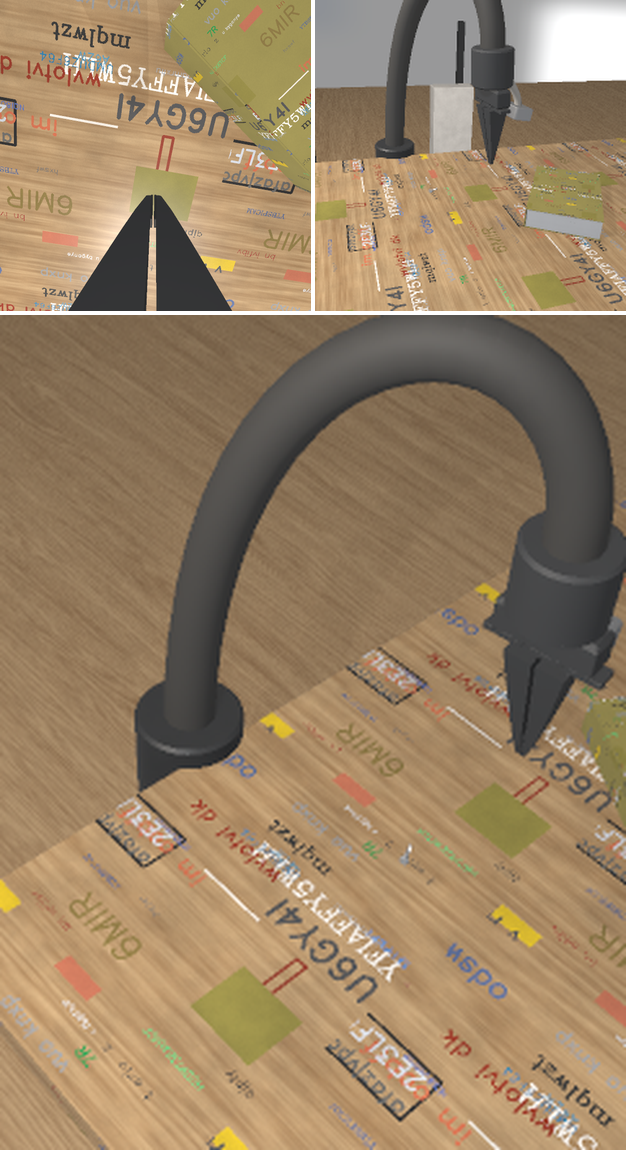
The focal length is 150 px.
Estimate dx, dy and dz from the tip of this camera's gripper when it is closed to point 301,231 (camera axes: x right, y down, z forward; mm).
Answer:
(154, 53, 64)

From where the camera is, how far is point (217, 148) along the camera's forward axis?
141mm

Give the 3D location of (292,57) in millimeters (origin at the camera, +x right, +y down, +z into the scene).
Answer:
(86, -61, 94)

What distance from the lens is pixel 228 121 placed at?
0.445 ft

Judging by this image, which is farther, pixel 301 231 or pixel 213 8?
pixel 301 231

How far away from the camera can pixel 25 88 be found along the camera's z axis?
0.430 feet

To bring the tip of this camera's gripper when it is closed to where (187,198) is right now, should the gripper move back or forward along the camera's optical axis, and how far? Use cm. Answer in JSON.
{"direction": "forward", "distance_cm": 5.7}

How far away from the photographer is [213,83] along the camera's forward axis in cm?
10.8

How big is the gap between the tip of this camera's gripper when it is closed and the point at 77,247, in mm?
131

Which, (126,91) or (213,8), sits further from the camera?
(126,91)

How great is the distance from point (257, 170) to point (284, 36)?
0.104 m

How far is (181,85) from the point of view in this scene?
0.426ft

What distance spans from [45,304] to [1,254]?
0.081 metres

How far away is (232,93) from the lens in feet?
0.330

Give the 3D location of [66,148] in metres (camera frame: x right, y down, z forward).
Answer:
(-0.084, -0.007, 0.141)

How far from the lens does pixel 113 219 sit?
15.6 centimetres

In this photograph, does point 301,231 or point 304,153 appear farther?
point 301,231

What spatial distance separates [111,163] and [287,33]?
0.156 meters

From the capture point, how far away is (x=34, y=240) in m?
0.161

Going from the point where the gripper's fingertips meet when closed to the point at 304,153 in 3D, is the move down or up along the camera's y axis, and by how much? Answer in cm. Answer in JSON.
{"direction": "up", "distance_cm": 2.8}

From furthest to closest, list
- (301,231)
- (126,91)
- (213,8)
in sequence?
(301,231), (126,91), (213,8)

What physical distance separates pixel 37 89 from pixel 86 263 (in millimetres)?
183

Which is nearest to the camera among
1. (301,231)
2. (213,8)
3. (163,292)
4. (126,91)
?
(163,292)

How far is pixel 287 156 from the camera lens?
11.2 centimetres

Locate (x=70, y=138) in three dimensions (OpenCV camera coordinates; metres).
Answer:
(-0.079, -0.016, 0.139)

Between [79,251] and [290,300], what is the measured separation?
250 millimetres

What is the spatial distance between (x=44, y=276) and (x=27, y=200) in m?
0.094
